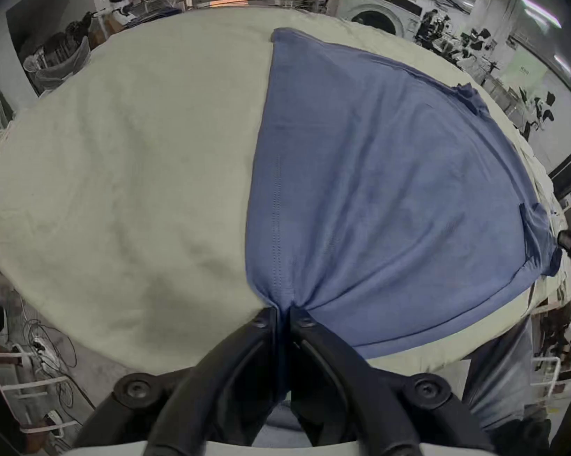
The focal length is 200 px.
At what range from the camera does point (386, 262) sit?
0.490ft

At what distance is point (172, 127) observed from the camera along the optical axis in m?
0.15

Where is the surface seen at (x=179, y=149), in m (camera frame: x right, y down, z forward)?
(-0.092, -0.068, 0.148)

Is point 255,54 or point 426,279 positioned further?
point 255,54

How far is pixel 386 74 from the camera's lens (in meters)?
0.24

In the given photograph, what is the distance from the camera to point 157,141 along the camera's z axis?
0.474ft

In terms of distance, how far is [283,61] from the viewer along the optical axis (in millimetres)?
209

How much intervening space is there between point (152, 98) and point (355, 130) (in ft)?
0.74

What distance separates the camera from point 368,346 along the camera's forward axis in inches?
5.43

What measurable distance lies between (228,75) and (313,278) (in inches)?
9.39

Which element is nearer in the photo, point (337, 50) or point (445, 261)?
point (445, 261)

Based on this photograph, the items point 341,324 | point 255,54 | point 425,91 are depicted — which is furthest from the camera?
point 425,91

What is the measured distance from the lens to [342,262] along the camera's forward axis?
14.4 centimetres

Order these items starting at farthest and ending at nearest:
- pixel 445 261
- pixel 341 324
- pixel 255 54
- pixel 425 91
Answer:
pixel 425 91, pixel 255 54, pixel 445 261, pixel 341 324

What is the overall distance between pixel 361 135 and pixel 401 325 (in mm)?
180

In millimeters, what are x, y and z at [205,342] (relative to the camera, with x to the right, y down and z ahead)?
(-55, 81, 117)

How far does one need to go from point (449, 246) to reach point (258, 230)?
0.654ft

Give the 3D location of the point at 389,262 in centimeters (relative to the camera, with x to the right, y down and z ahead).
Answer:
(8.6, 2.9, 15.0)

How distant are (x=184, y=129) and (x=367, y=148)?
17.4 cm

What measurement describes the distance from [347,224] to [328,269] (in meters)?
0.04

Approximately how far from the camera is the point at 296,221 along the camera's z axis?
0.14 metres

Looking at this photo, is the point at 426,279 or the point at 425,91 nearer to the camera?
the point at 426,279

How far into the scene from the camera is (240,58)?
203 millimetres
